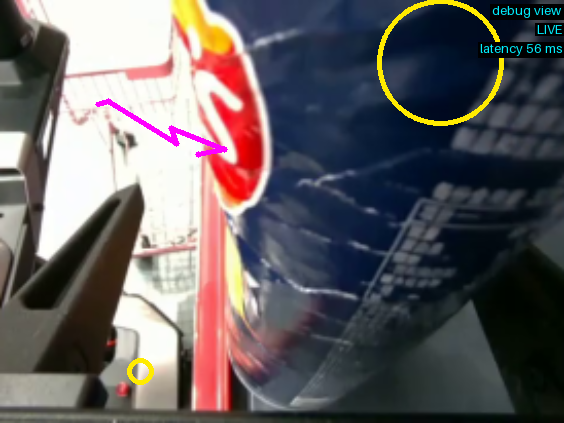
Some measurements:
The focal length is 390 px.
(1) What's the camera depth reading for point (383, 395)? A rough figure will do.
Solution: Around 190 millimeters
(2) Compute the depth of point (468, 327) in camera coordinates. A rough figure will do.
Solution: Around 212 millimeters
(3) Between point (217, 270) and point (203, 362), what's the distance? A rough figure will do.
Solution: Around 52 millimeters
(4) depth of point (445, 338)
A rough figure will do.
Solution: Around 208 millimeters
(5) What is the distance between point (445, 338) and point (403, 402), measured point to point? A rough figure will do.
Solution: Around 42 millimeters
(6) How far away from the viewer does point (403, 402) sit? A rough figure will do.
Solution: Around 190 millimeters
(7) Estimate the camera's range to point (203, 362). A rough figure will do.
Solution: Around 205 millimeters
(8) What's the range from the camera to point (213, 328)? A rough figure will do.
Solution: Around 209 millimeters
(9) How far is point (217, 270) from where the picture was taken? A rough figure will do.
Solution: Around 229 millimeters
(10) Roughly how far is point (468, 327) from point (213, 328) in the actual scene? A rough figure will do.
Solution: Around 137 millimeters
